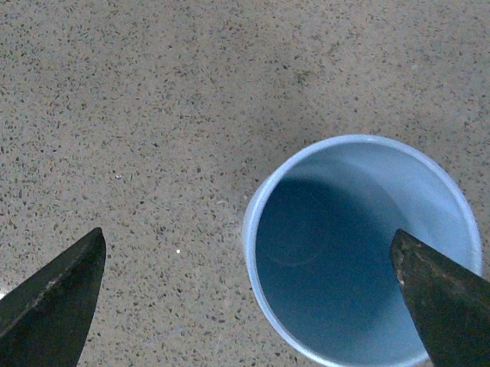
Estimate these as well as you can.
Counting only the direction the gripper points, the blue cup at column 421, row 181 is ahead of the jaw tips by 2.7 centimeters.
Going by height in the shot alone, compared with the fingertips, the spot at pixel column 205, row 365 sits lower.
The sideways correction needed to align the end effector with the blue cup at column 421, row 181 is 6.6 centimeters right.
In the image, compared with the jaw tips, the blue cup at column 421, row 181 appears higher.
